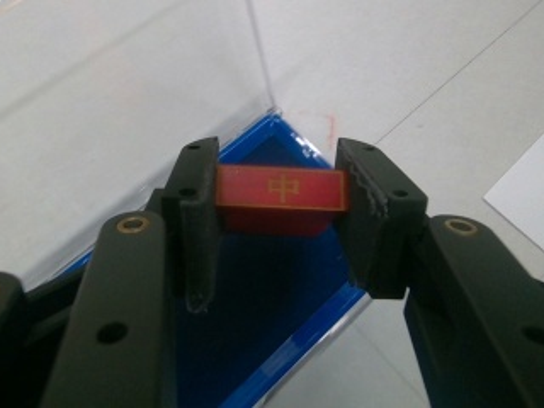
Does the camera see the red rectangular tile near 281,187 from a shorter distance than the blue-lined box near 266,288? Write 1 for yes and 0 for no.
1
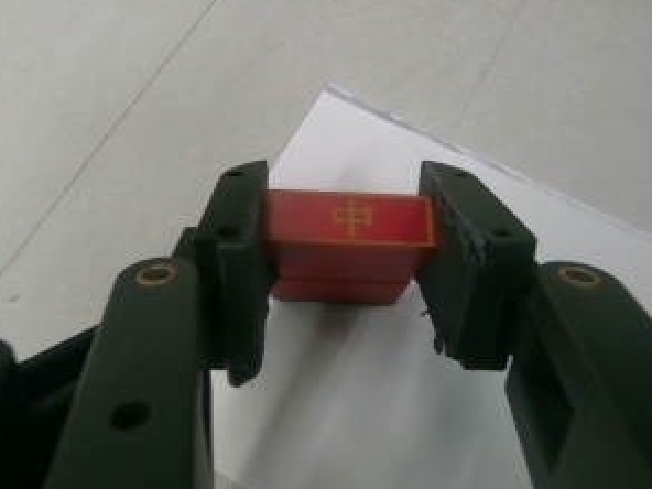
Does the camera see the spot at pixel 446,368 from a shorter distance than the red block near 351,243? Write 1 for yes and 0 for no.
0
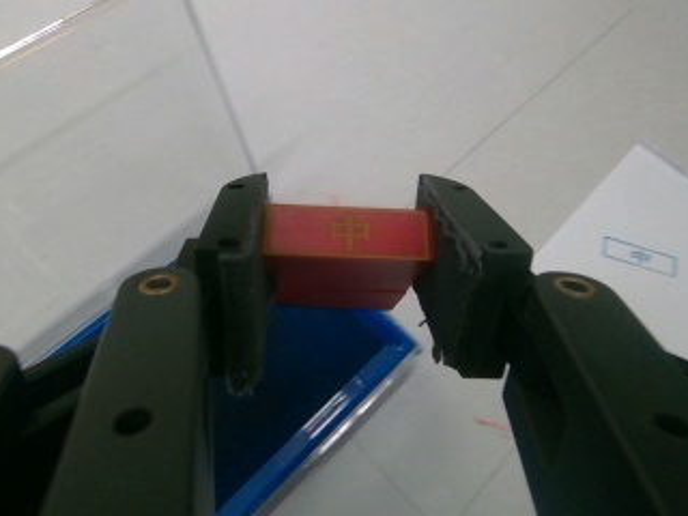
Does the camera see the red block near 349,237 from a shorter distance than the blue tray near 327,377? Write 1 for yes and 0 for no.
1
